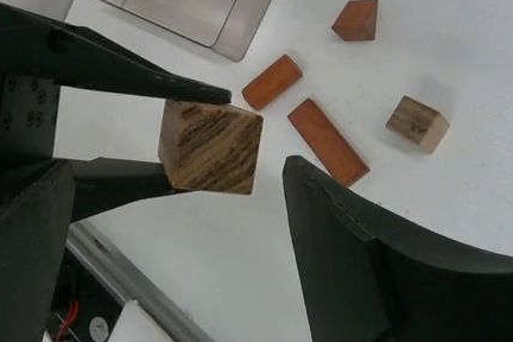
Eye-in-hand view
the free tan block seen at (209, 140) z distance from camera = 167 millimeters
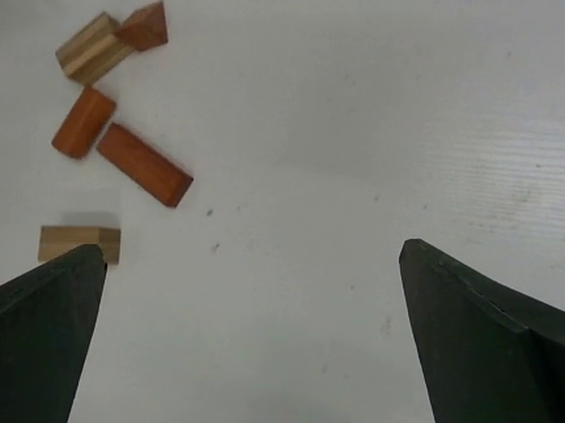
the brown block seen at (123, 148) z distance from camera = 425 millimeters
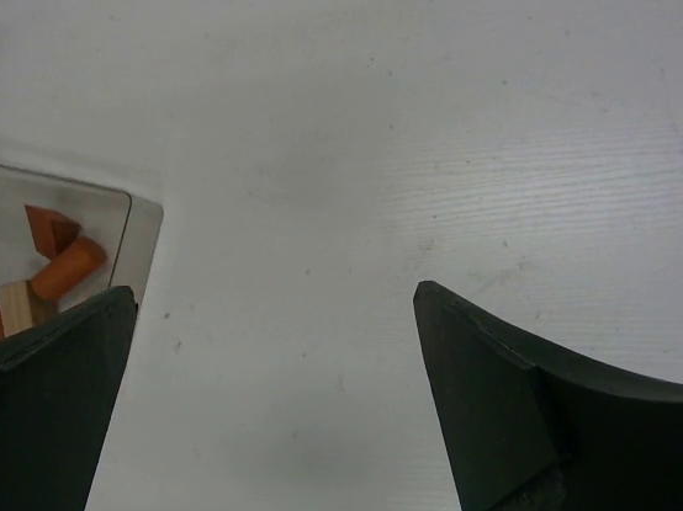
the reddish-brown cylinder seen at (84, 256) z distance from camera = 424 millimeters
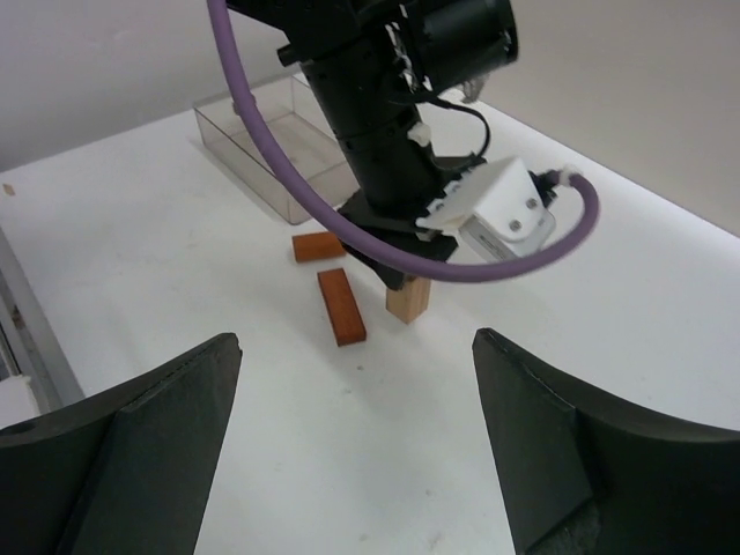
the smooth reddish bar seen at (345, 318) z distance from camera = 450 millimeters
